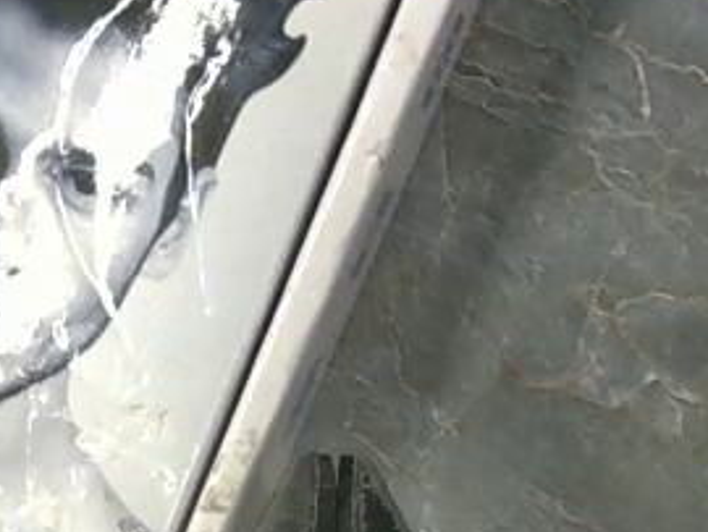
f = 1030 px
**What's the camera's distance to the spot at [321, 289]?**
Approximately 14.0 centimeters.

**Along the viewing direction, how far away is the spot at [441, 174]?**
Somewhere near 19.7 centimeters.

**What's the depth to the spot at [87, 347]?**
It's 14.4 centimeters away.

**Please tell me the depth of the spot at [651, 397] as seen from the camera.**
19.4 centimeters from the camera.

